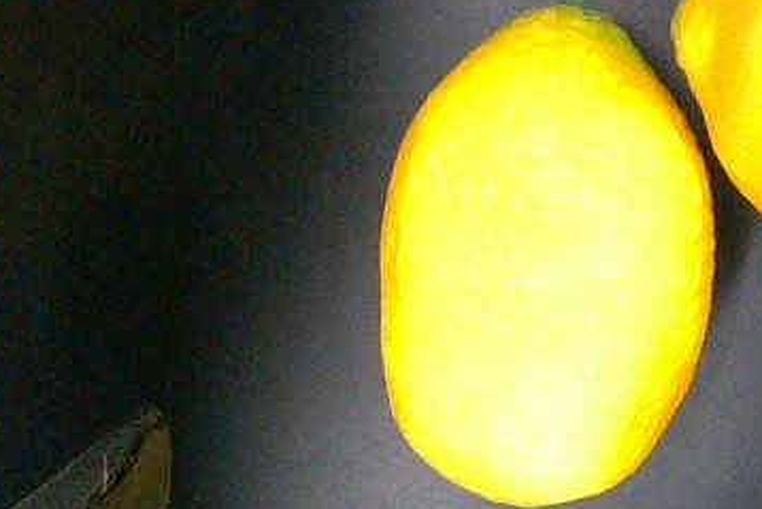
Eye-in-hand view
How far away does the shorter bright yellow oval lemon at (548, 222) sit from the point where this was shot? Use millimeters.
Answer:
The camera sees the shorter bright yellow oval lemon at (548, 222) at a depth of 119 millimeters.
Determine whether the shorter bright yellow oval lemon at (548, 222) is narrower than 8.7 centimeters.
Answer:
Yes
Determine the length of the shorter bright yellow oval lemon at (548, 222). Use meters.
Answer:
At its longest, the shorter bright yellow oval lemon at (548, 222) measures roughly 0.078 meters.
